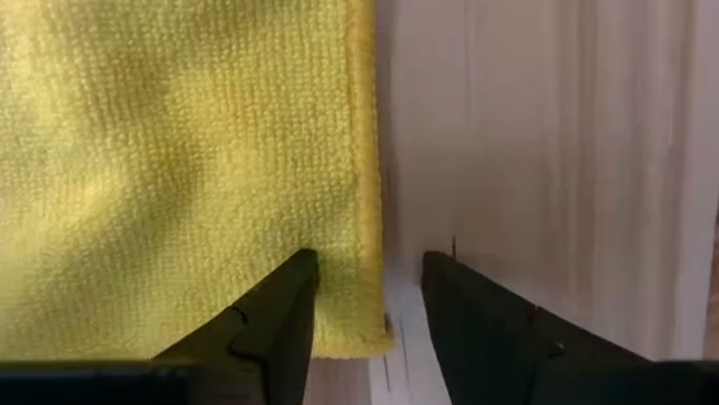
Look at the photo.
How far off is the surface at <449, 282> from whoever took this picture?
I'd estimate 0.089m.

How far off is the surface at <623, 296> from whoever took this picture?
I'd estimate 0.102m.

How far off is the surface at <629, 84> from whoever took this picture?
I'd estimate 0.090m.

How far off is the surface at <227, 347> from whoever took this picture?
I'd estimate 0.059m.

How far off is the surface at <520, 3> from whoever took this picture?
I'd estimate 0.085m.

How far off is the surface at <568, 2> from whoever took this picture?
I'd estimate 0.085m.

